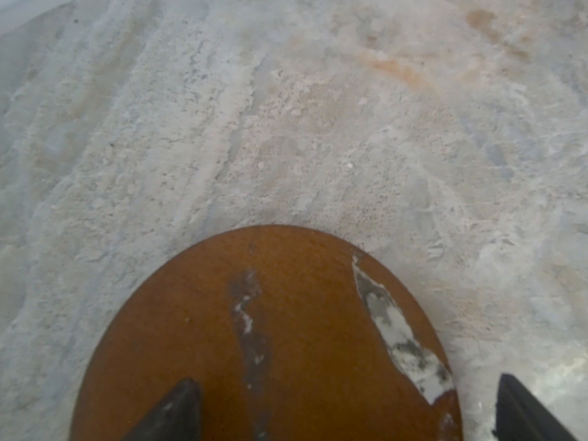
How much should the claw move across and up or down to aim at the brown round coaster located at [260, 336]? Left by 2.1 centimeters, then up by 1.6 centimeters
Estimate the camera's range to the brown round coaster located at [260, 336]. 9.1 centimeters
